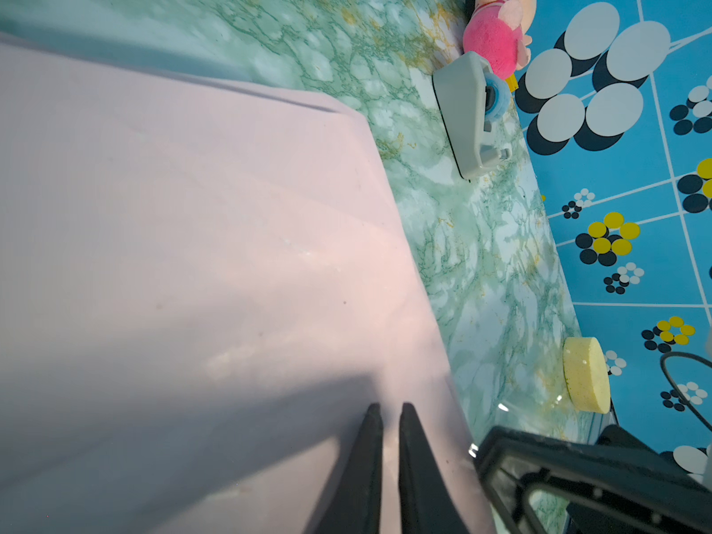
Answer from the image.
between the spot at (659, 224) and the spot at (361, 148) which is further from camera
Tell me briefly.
I think the spot at (659, 224).
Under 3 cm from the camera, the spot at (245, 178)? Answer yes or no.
no
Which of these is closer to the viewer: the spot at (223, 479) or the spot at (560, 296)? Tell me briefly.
It looks like the spot at (223, 479) is nearer.
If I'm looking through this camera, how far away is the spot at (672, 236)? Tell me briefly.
Somewhere near 43.1 cm.
